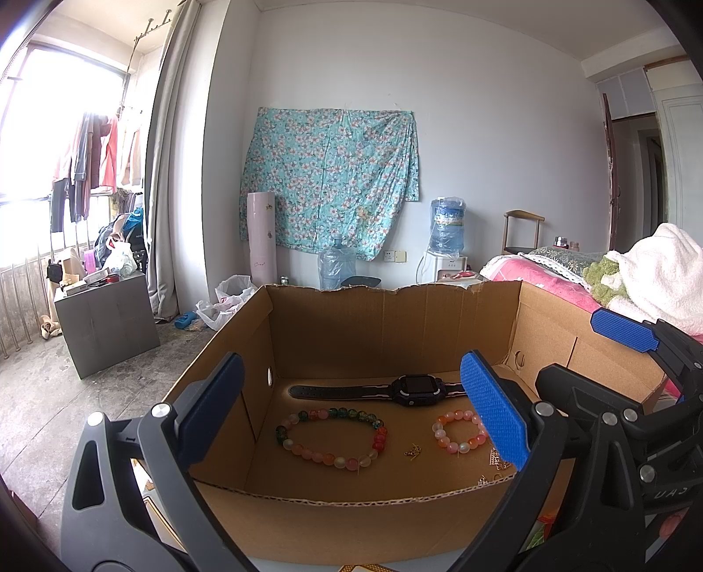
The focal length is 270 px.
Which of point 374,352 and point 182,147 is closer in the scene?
point 374,352

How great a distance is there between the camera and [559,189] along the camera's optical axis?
207.5 centimetres

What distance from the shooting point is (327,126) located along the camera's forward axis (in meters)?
2.170

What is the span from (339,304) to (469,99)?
2.701 meters

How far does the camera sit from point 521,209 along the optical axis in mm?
2196

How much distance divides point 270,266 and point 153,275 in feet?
3.429

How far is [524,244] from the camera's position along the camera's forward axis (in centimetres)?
226.6

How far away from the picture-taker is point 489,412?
8.8 centimetres

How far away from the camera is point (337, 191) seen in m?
2.337

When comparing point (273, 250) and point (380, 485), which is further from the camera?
point (273, 250)

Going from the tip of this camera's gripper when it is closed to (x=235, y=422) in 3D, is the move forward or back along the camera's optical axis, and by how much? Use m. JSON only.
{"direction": "forward", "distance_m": 0.057}

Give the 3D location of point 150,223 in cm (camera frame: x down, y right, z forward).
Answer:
(-42.3, -145.7, 150.3)

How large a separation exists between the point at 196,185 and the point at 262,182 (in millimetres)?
783

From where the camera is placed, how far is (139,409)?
0.876 meters

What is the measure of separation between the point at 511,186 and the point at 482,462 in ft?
8.691

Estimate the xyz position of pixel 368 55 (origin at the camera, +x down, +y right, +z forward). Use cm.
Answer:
(-222.9, 15.7, 195.4)

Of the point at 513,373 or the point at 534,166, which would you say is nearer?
the point at 513,373

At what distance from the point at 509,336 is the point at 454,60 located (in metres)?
2.889

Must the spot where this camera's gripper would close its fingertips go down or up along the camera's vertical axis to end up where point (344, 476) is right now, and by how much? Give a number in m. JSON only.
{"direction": "down", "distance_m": 0.139}

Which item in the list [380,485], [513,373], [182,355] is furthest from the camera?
[182,355]

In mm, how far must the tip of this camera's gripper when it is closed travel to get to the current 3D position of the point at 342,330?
203

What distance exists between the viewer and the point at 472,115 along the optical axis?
2029 millimetres

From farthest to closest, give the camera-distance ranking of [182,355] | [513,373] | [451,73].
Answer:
[451,73], [182,355], [513,373]

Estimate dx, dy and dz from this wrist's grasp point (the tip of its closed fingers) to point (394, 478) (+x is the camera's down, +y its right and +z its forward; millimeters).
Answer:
(140, 38, 62)

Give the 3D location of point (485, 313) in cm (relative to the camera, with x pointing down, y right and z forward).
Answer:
(4.2, 18.2, 33.7)

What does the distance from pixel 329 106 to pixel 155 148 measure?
1.569 metres

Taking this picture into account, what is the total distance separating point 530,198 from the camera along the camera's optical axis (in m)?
2.149
